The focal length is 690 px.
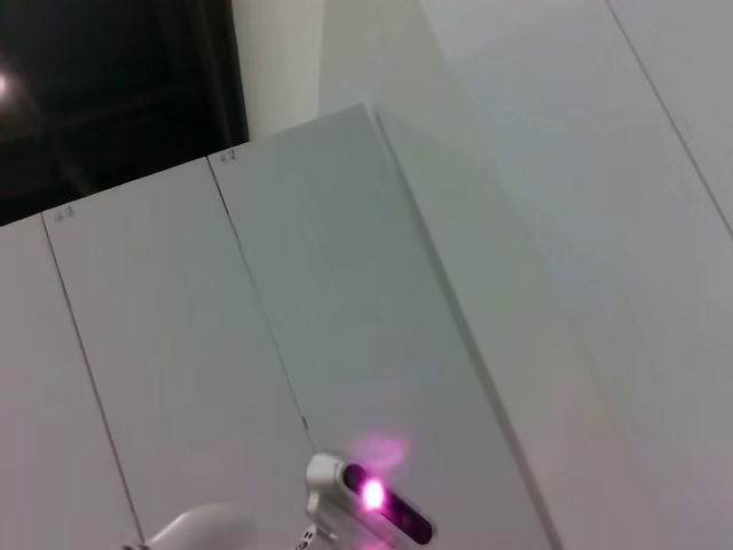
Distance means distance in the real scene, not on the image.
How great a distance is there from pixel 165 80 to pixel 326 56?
2965mm

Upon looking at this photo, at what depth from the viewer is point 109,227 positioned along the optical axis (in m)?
1.512

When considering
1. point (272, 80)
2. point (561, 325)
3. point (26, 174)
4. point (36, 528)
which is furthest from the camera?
point (26, 174)

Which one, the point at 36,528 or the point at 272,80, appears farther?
the point at 272,80

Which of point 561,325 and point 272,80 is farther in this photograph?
point 272,80

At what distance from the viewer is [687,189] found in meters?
0.656

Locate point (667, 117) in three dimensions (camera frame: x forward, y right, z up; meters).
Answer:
(0.649, 0.271, 0.149)

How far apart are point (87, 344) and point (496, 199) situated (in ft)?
3.037

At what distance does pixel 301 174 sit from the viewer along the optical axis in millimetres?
1544

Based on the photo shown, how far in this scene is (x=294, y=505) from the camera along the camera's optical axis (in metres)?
1.425

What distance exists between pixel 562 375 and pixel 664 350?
31.3 centimetres

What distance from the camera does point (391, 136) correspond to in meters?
1.519

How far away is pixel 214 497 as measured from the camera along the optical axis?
4.686ft

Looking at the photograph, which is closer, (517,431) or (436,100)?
(436,100)

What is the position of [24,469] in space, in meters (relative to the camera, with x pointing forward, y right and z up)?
(1.428, -0.714, -0.390)

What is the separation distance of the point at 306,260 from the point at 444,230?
1.044ft

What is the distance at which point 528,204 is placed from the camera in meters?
0.986

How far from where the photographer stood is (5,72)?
12.869ft

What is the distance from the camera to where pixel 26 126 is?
4278 millimetres

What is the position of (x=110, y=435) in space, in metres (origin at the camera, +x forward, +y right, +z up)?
(1.453, -0.548, -0.328)

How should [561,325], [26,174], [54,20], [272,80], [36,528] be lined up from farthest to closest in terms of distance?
[26,174], [54,20], [272,80], [36,528], [561,325]

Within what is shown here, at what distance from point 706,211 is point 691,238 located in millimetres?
41

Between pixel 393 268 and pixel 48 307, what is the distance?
2.421 feet
